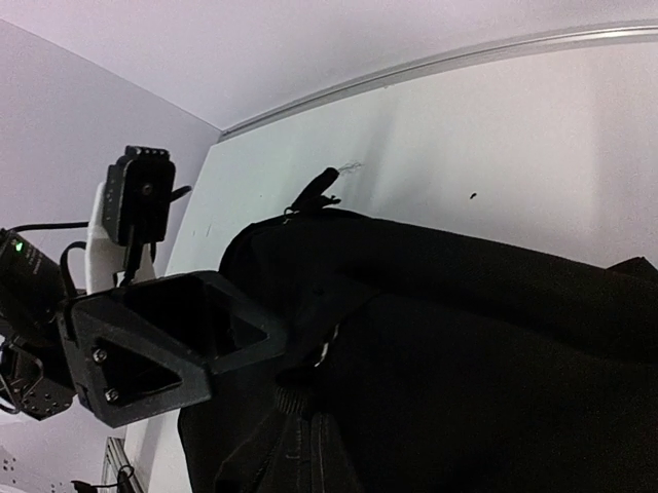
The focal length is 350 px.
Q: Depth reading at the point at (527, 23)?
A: About 25.2 cm
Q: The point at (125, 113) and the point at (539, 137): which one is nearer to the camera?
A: The point at (539, 137)
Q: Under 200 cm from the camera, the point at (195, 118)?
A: Yes
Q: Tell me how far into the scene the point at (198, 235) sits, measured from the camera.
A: About 60.2 cm
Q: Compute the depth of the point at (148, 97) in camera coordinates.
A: About 64.3 cm
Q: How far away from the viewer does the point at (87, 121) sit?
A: About 56.9 cm
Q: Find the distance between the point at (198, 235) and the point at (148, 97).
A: About 33.6 cm
